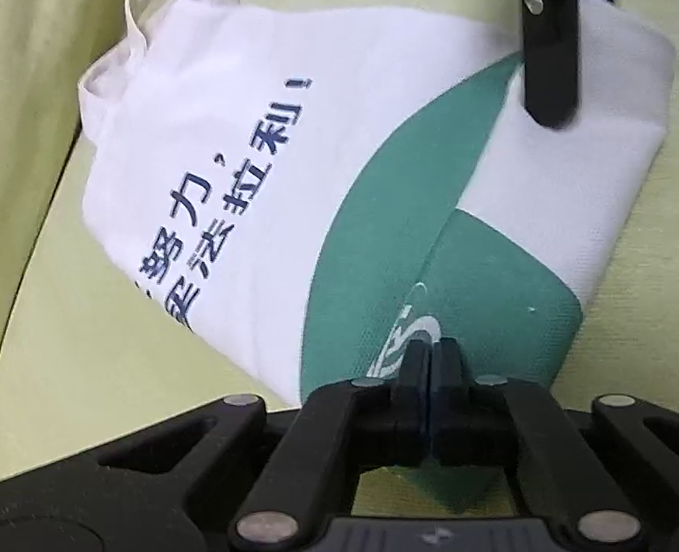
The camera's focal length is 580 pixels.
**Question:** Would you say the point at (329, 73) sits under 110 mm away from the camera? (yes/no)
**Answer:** no

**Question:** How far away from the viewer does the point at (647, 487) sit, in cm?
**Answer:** roughly 6.9 cm

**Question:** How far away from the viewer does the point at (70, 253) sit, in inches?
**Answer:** roughly 15.9 in

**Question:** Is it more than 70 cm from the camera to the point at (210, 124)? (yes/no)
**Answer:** no

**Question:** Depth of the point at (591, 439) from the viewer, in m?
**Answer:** roughly 0.087 m

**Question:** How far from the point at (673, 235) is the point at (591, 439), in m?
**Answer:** roughly 0.111 m

